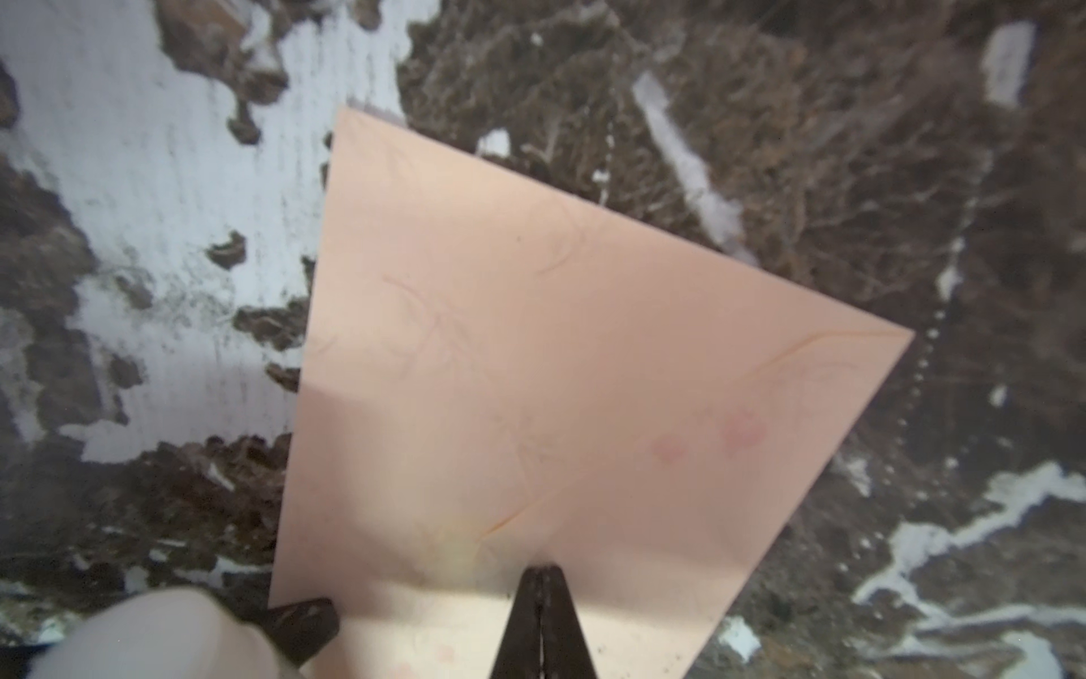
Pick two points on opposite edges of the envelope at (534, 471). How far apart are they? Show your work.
Real size ≈ 11.3 cm
Edge pixels: (301, 379), (758, 560)
Size in pixels = √((758 − 301)² + (560 − 379)²) = 492 px
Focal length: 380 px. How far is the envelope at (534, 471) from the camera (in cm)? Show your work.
Depth = focal length × real size / size in pixels = 380 × 11.3 / 492 = 8.7 cm
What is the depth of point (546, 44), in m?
0.07
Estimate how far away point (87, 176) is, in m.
0.08
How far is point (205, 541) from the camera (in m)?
0.10
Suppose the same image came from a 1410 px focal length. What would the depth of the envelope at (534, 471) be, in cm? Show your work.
Depth = focal length × real size / size in pixels = 1410 × 11.3 / 492 = 32.4 cm
